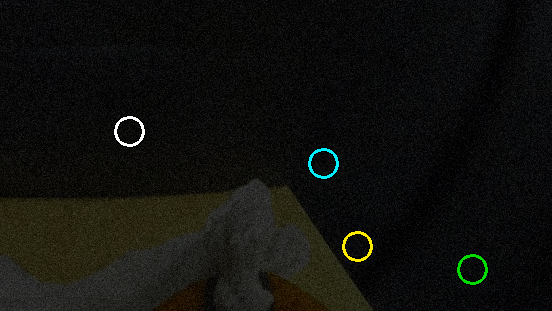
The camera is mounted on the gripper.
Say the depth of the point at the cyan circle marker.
42.6 centimetres

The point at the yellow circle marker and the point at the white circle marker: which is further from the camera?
the point at the yellow circle marker

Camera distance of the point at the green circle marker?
40.7 centimetres

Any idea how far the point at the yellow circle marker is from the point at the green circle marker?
19.7 centimetres

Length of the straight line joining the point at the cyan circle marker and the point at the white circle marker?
24.6 centimetres

